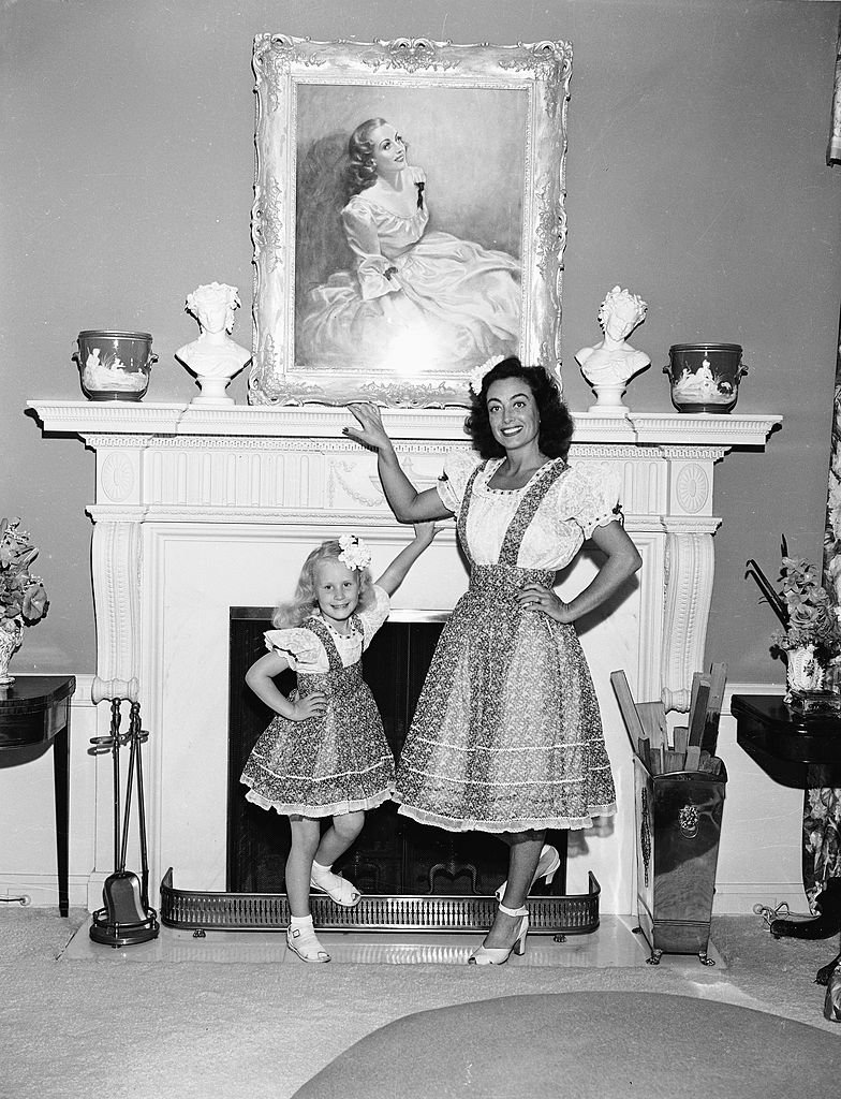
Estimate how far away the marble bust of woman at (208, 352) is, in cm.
357.2
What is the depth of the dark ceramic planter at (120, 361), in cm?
347.3
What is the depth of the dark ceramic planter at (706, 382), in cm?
353.3
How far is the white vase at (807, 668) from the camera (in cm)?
352.0
